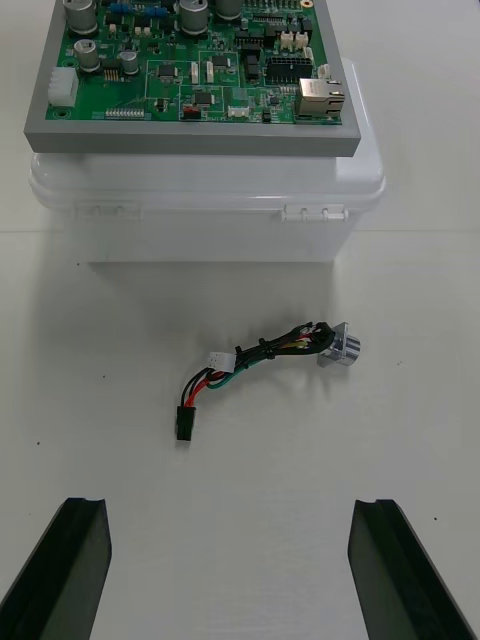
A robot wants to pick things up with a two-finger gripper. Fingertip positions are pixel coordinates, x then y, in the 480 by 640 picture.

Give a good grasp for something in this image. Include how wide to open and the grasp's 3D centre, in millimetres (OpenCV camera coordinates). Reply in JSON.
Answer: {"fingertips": [[281, 98], [353, 112]], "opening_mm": 44, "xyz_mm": [50, -129, 233]}

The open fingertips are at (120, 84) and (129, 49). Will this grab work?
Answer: Yes

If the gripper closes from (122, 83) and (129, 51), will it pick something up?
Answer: Yes

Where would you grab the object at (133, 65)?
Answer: [[130, 37], [131, 97]]

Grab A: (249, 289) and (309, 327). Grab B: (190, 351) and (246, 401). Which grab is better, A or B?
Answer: B

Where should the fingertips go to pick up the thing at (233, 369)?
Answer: [[224, 344], [250, 386]]

